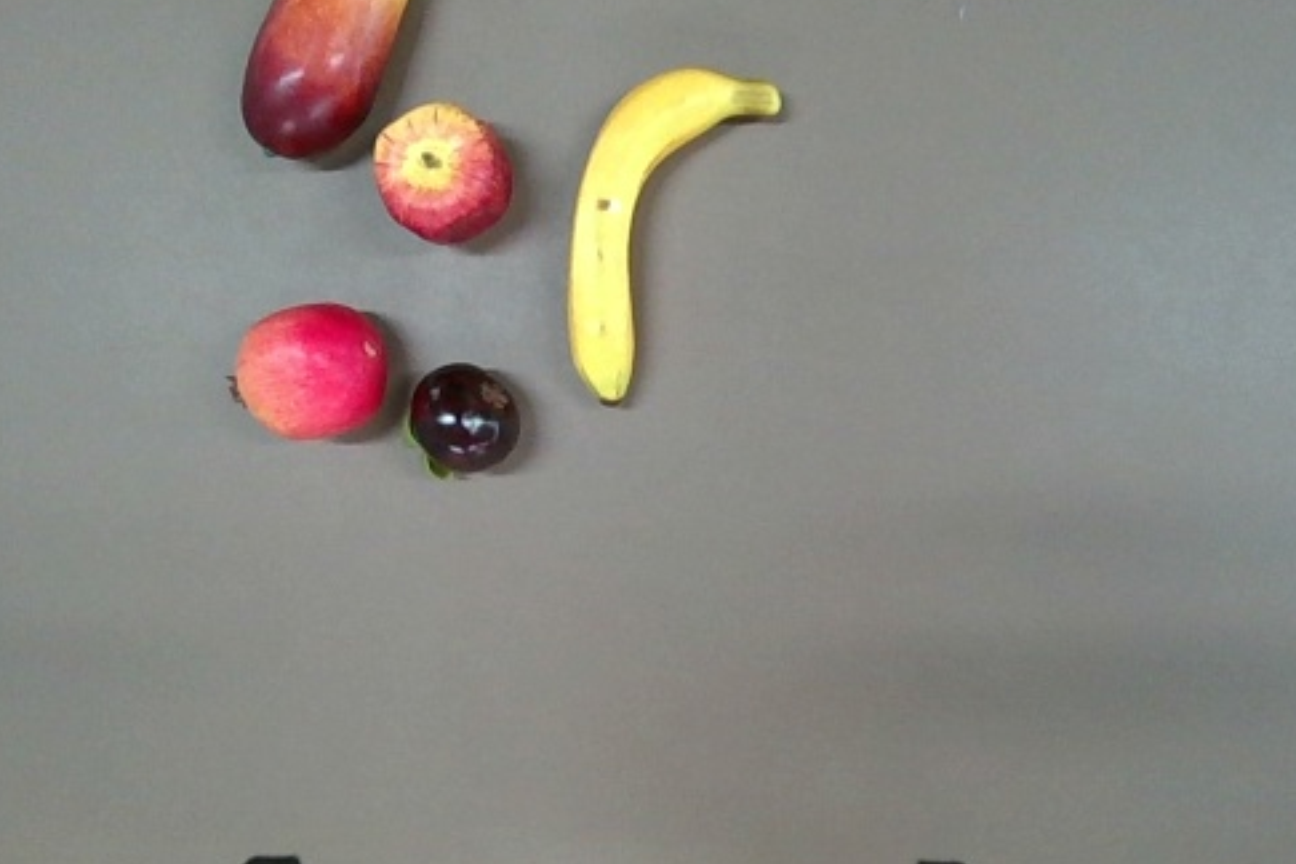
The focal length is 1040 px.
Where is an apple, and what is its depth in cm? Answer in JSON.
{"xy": [441, 172], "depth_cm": 52.9}
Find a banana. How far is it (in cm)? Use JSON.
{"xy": [609, 220], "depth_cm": 54.9}
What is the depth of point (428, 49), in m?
0.582
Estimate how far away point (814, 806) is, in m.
0.628
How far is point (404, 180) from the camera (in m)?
0.530
